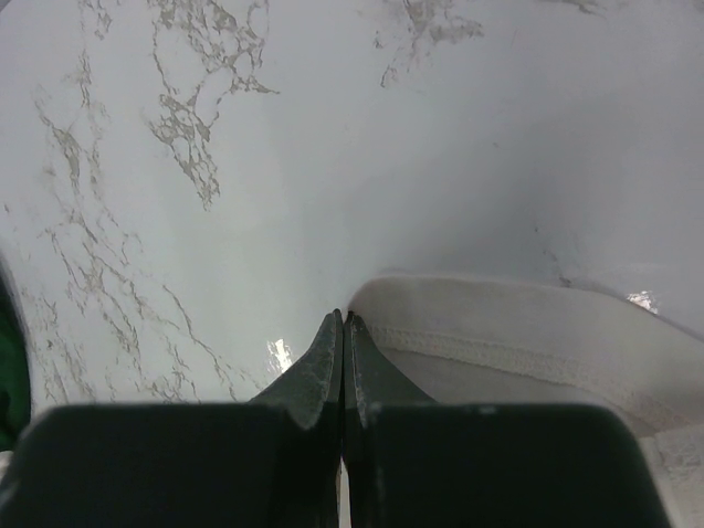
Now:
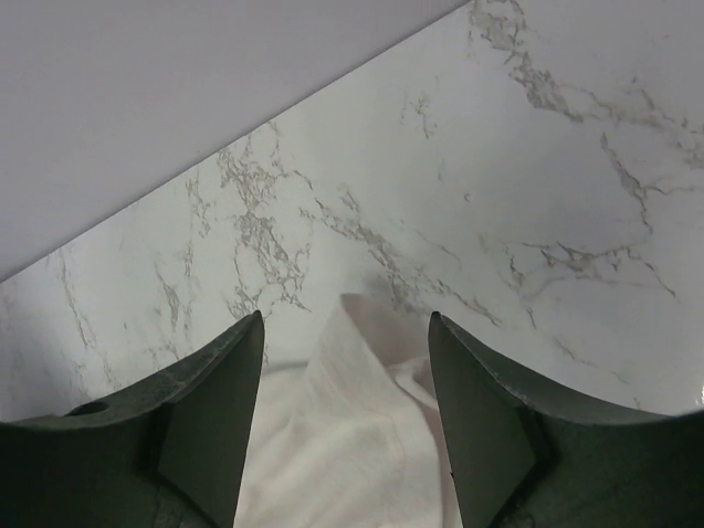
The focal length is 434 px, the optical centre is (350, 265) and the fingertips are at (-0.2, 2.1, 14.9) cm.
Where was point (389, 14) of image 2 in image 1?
out of view
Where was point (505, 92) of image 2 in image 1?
out of view
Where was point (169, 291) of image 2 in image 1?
[63, 136]
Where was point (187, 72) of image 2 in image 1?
out of view
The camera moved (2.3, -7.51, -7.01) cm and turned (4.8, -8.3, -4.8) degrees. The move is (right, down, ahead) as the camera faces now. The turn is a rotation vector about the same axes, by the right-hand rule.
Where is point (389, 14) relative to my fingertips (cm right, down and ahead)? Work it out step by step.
Match in image 1: out of view, so can't triangulate
Depth ≈ 18.1 cm
Right of the camera ≈ 1.7 cm
Down from the camera ≈ -10.6 cm
From the fingertips = (right, down, depth) − fingertips = (1.7, -10.6, 18.1) − (-0.2, 2.1, 14.9) = (1.9, -12.7, 3.2) cm
Would closing now pinch that exact spot? no
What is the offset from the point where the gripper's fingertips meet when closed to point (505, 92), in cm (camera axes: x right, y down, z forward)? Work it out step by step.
Match in image 1: out of view, so can't triangulate
Depth ≈ 17.2 cm
Right of the camera = (x − centre x) × depth ÷ focal length = (505 − 350) × 17.2 ÷ 434 = 6.1 cm
Down from the camera = (y − centre y) × depth ÷ focal length = (92 − 265) × 17.2 ÷ 434 = -6.9 cm
From the fingertips = (right, down, depth) − fingertips = (6.1, -6.9, 17.2) − (-0.2, 2.1, 14.9) = (6.3, -9.0, 2.3) cm
Would closing now pinch that exact spot? no
